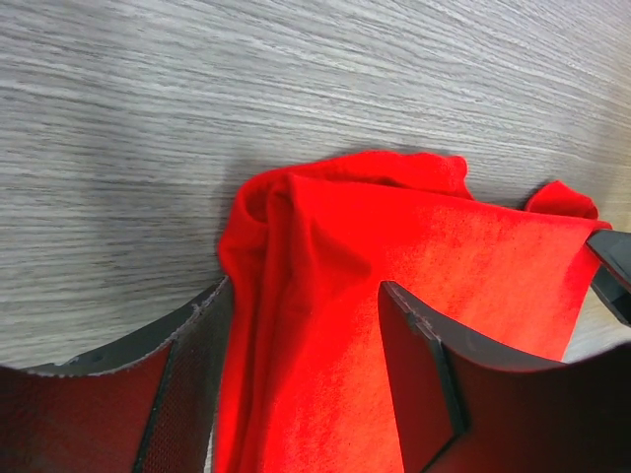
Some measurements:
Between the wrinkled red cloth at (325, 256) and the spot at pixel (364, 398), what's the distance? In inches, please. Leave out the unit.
2.8
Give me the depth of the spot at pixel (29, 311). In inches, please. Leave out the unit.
4.6
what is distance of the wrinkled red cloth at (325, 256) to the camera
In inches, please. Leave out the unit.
5.6
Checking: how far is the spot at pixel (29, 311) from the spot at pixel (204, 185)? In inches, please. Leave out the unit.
2.6
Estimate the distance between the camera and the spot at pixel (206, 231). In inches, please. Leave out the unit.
5.6
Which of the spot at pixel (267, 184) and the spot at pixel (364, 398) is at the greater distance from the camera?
spot at pixel (364, 398)
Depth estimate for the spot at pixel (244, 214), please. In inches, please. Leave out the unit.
5.5
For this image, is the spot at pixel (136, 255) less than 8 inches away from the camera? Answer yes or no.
Yes.
